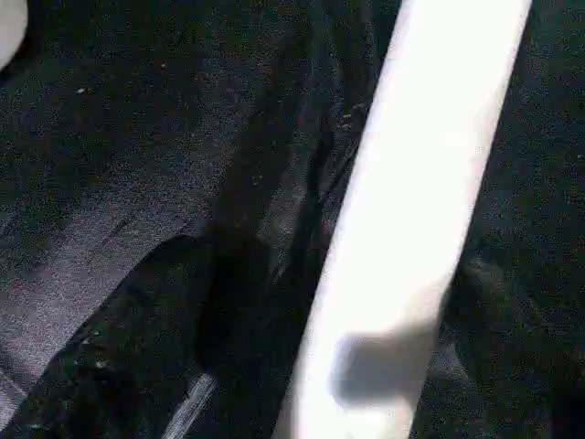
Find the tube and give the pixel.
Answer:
[411,183]

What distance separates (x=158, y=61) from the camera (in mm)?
130
